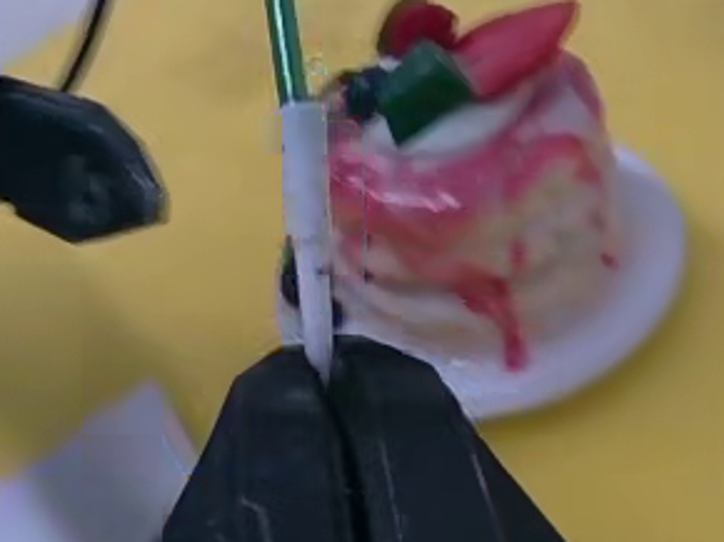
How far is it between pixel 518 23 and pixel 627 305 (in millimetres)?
82

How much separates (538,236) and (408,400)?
177mm

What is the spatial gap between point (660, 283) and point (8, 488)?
20.6 cm

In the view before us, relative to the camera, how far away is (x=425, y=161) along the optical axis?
0.250 meters

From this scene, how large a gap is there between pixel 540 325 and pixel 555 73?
2.61 inches

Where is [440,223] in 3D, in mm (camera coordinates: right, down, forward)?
(19, -12, 249)

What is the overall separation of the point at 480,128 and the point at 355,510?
0.608 feet

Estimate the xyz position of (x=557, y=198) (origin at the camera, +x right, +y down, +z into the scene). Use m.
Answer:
(0.048, -0.018, 0.252)

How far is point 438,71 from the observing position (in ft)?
0.813

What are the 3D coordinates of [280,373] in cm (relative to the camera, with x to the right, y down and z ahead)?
(-0.7, 0.9, 8.5)

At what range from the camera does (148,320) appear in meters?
0.342

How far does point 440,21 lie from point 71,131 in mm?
117

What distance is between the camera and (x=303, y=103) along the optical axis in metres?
0.094

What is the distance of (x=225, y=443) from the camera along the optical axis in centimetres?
7.6

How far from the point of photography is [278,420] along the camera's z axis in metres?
0.078

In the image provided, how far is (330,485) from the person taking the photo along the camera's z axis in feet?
0.236

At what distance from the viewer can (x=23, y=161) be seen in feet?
0.646

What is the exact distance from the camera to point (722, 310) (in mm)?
283
